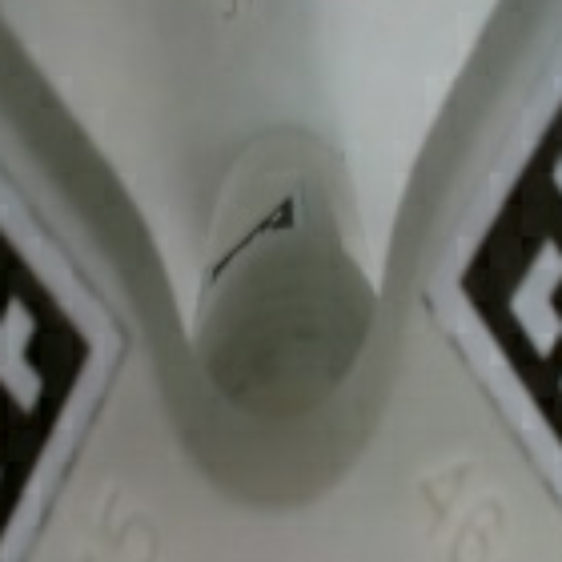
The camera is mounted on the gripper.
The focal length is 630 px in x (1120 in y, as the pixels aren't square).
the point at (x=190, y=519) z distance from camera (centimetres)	6.8
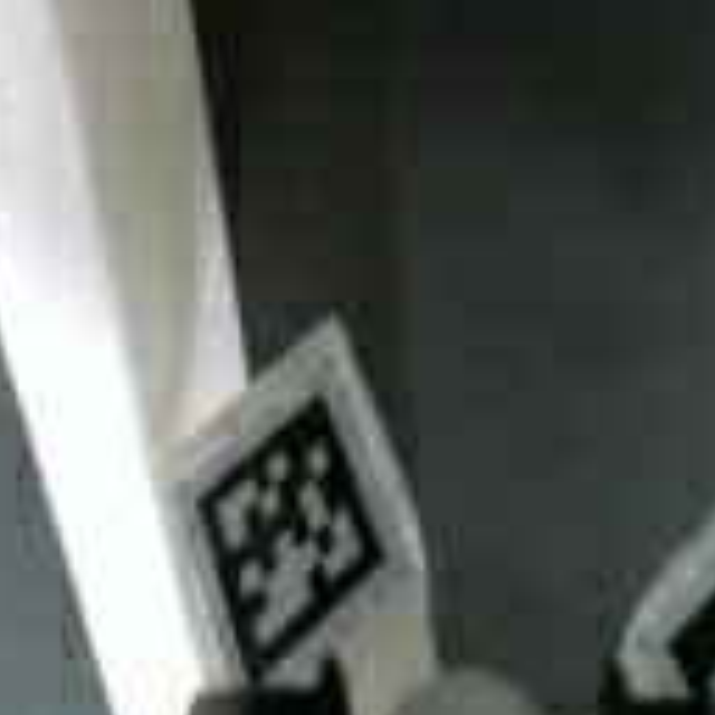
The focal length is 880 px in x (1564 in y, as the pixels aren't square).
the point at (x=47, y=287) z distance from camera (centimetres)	12.2
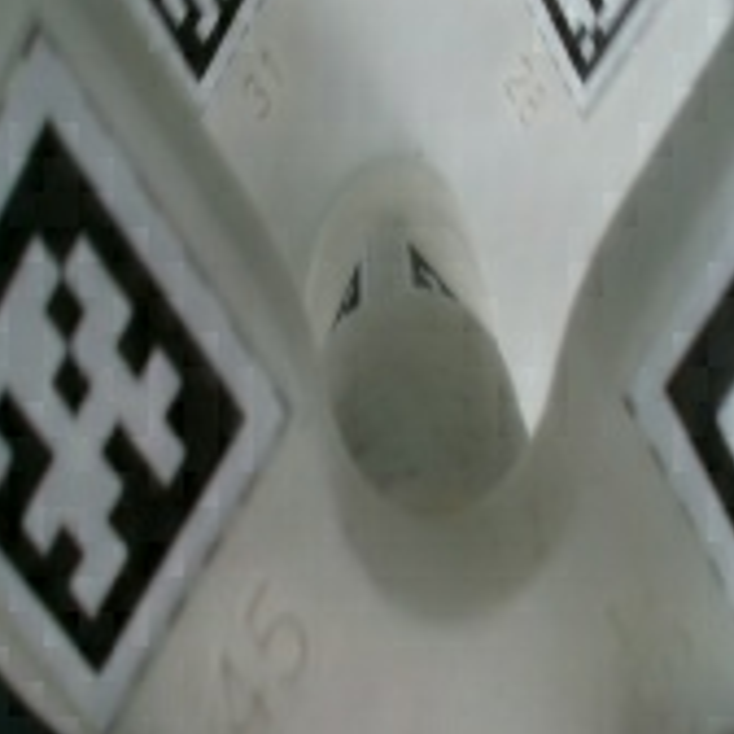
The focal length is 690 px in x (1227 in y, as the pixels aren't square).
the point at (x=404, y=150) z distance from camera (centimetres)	16.7
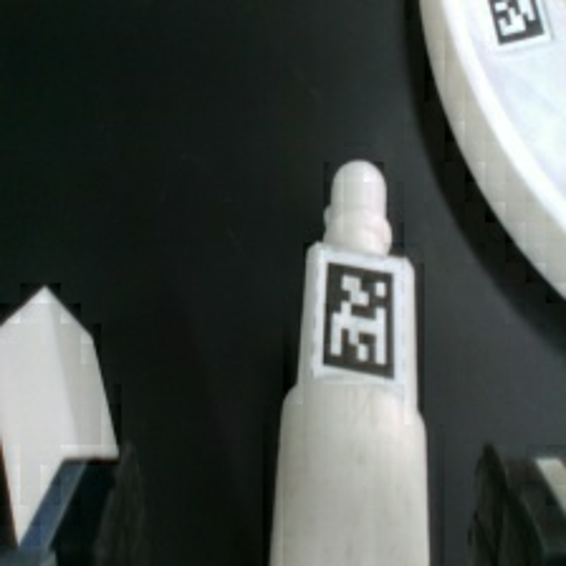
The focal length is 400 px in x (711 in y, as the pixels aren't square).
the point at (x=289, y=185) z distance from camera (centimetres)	16.4
